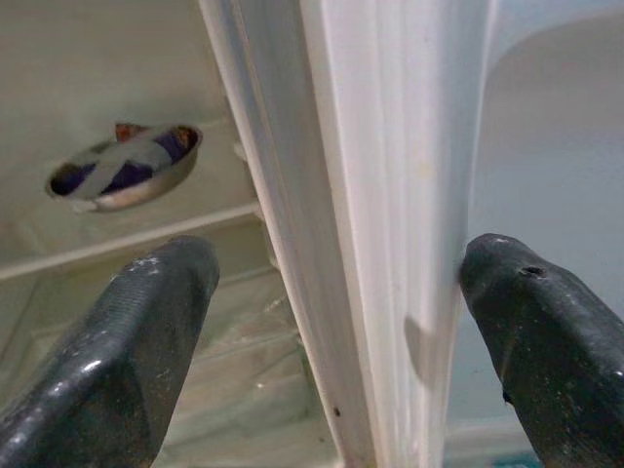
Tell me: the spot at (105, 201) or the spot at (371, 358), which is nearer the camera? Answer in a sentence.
Comparing the spot at (105, 201) and the spot at (371, 358), the smaller distance from the camera belongs to the spot at (371, 358).
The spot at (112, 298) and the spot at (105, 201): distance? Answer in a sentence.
The distance of the spot at (112, 298) from the spot at (105, 201) is about 35cm.
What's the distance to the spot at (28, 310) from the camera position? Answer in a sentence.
Looking through the camera, the spot at (28, 310) is about 58cm away.
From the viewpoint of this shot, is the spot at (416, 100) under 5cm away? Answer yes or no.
No
